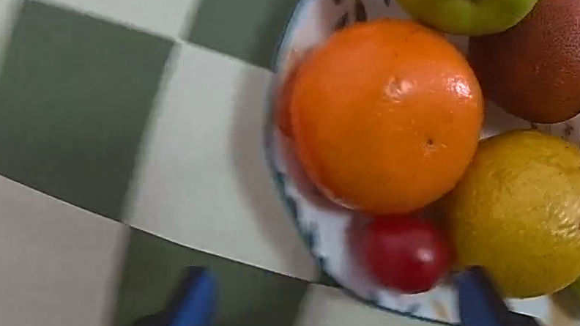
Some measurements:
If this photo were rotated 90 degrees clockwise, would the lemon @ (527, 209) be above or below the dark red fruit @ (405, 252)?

below

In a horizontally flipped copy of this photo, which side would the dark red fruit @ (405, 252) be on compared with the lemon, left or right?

right

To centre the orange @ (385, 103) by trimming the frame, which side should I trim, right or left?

left

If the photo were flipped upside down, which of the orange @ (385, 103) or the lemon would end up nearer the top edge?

the lemon

